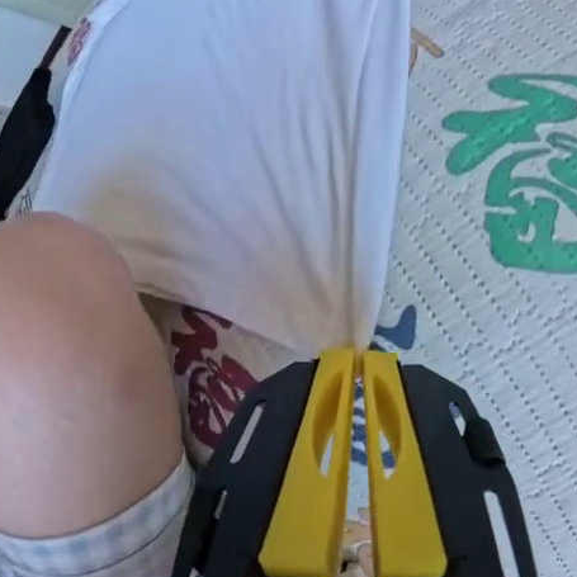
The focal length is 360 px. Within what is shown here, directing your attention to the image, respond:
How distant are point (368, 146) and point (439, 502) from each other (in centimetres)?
16.7

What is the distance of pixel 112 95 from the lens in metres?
0.361

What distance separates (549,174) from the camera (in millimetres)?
128

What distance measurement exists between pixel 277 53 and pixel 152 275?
0.187m

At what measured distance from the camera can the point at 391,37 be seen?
0.175 m

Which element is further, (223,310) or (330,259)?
(223,310)

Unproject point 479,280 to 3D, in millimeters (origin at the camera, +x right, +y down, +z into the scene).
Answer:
(85, -6, 145)

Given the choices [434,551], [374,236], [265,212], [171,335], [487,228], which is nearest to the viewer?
[434,551]

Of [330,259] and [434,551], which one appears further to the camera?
[330,259]

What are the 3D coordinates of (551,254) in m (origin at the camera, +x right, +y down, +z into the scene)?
(0.111, -0.020, 0.126)

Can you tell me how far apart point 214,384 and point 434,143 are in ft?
0.671

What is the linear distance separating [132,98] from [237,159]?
19.4 cm

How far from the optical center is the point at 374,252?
6.73 inches

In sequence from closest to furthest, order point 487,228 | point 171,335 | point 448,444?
point 448,444 → point 487,228 → point 171,335

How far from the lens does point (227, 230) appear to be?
23.6cm

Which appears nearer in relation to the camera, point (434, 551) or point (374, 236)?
point (434, 551)

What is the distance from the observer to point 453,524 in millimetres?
52

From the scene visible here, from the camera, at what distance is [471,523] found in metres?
0.052

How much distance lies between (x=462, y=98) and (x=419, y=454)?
167mm

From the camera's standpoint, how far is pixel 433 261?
15.9cm

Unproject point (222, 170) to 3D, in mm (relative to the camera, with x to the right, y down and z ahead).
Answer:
(-46, -81, 242)

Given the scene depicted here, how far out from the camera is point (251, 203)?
0.224 meters

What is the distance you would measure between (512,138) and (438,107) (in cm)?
4.1
